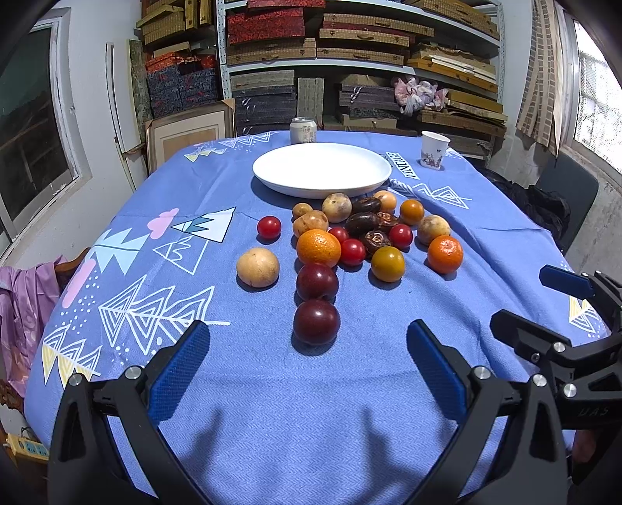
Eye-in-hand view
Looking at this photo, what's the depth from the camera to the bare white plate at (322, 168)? 464 millimetres.
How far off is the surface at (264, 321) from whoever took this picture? 218 millimetres.
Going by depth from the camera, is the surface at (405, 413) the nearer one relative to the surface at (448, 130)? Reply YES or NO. YES.
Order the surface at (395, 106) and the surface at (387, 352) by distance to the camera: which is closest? The surface at (387, 352).
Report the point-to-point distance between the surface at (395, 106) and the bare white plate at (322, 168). 1188 millimetres.
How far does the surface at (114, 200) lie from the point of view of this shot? 1079 millimetres.
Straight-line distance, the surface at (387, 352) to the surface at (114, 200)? 1584 millimetres.
